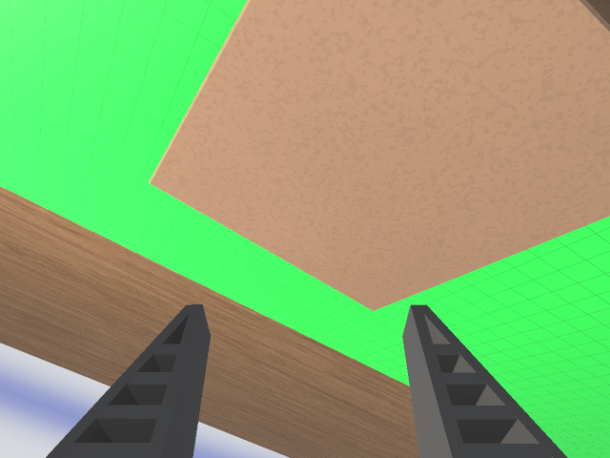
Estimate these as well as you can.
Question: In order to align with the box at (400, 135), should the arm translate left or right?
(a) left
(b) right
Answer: b

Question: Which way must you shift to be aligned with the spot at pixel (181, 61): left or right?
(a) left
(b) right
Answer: a

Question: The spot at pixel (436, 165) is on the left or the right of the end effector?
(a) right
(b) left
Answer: a

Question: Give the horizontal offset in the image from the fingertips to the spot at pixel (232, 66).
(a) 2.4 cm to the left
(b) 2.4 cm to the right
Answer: a

